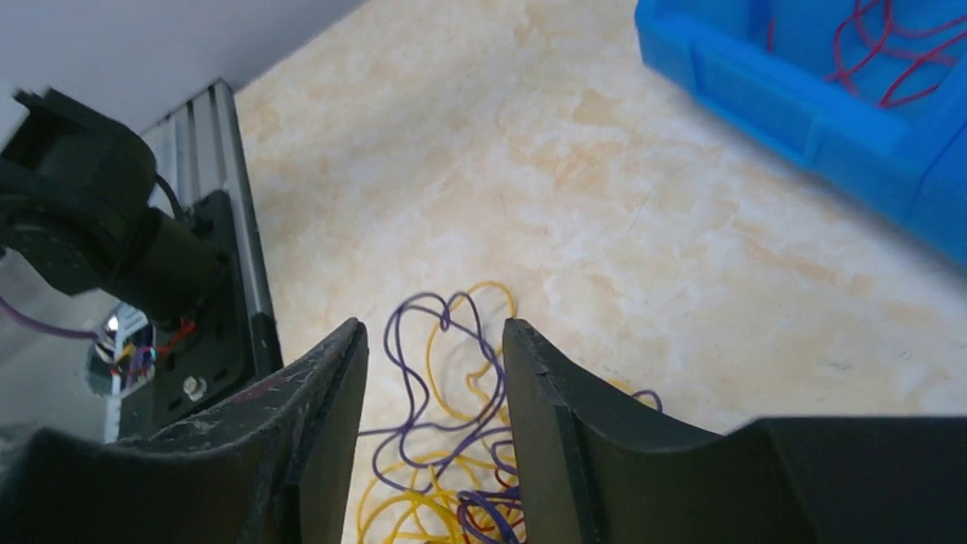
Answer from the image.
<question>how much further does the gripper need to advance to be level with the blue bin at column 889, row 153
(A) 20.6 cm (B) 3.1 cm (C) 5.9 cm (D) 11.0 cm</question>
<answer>C</answer>
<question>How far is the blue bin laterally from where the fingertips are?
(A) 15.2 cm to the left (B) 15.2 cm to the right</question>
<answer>B</answer>
